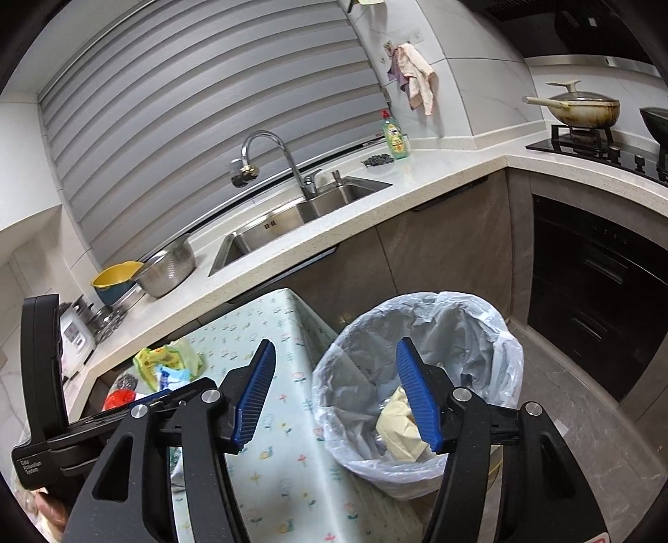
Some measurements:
From where the picture was taken, the point at 433,418 is about 0.07 m away.
Relative to the camera, the point at 125,387 is deeper than the point at 468,327 by 0.13 m.
The distance from the camera to the point at 305,437 is 0.25 m.
A string stretched from the point at 125,387 to the point at 305,437 would measure 0.54 m.
Measured from the camera, the point at 300,243 is 0.57 m away.
The point at 356,316 appears at a camera distance of 0.72 m.
